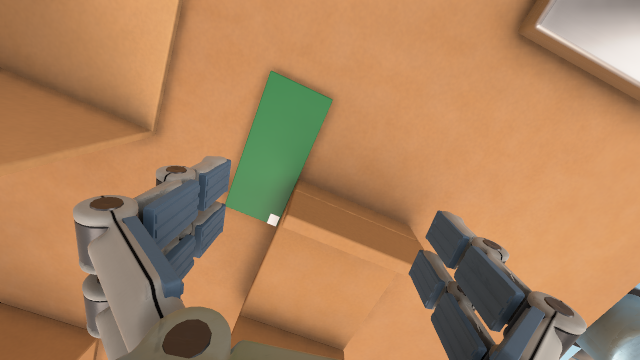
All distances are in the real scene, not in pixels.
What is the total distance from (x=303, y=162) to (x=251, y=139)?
90 millimetres

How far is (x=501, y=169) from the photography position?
40.2 cm

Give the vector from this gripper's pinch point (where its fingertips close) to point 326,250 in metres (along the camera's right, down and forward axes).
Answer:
(0.007, 0.093, 0.260)

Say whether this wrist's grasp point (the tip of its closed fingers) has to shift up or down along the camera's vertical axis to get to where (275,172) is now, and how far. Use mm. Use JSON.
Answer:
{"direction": "up", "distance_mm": 37}

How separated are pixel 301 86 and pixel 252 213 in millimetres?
230

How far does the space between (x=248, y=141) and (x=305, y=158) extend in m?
0.10

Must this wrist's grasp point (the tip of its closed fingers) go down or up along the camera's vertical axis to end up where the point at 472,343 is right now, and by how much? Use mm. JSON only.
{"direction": "down", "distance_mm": 41}

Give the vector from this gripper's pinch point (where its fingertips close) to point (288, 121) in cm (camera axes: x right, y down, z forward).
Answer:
(-5.3, -11.5, 23.0)

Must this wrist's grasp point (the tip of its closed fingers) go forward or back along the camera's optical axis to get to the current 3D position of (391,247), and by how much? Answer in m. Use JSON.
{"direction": "forward", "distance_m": 0.188}

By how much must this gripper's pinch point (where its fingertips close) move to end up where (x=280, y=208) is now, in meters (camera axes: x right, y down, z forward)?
(-0.073, 0.026, 0.282)

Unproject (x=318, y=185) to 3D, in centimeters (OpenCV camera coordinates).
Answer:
(-0.3, 0.9, 42.1)

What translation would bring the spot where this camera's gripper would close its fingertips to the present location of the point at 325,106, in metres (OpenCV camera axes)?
(0.004, -0.135, 0.221)

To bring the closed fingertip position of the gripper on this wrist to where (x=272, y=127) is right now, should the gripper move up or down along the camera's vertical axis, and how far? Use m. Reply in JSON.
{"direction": "up", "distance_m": 0.106}

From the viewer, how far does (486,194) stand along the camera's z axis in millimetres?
418

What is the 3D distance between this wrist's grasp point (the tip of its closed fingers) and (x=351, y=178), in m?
0.27

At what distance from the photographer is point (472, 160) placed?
39.9 cm

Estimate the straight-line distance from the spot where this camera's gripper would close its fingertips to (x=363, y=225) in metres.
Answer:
0.23

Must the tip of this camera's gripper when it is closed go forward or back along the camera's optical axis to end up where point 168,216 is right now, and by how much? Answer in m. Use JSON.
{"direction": "back", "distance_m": 0.060}

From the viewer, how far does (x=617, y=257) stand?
454mm

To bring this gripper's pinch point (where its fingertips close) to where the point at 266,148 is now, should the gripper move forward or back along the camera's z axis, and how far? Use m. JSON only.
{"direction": "forward", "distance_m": 0.246}
